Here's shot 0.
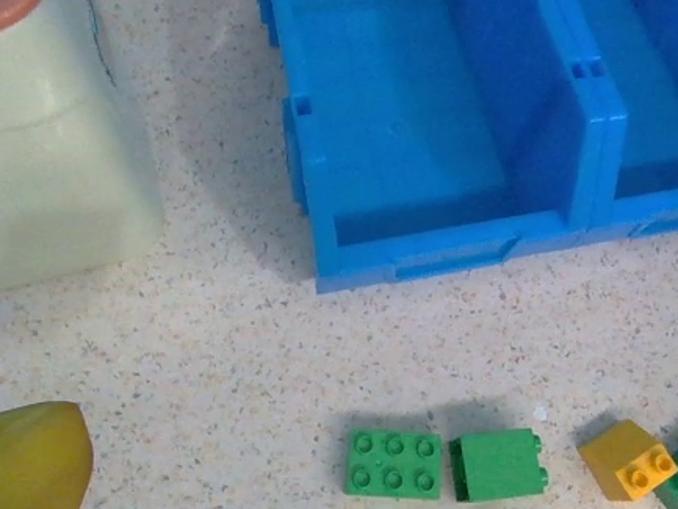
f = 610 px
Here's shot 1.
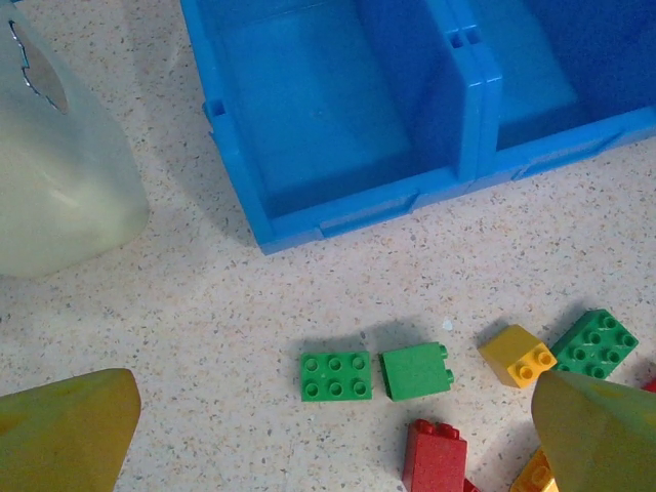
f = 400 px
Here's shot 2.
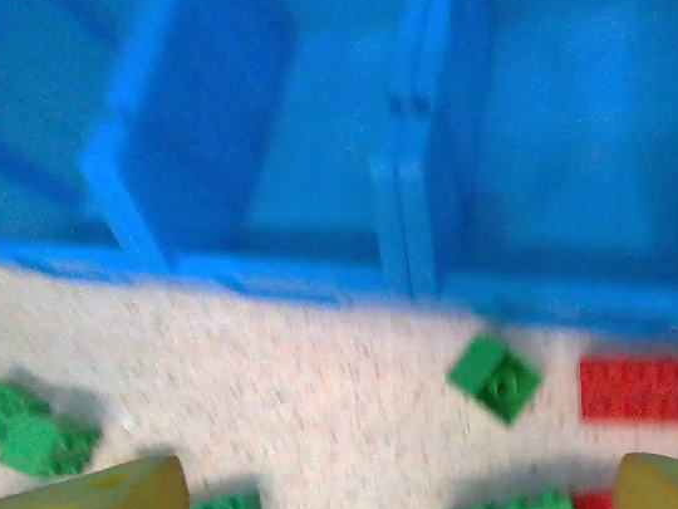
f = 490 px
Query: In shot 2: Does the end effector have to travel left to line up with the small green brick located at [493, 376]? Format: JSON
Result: {"estimate": false}
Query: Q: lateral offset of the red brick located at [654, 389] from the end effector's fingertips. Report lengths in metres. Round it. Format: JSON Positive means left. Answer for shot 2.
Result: {"left_m": -0.12}
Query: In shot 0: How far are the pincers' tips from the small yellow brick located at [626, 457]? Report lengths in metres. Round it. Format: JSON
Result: {"estimate_m": 0.27}
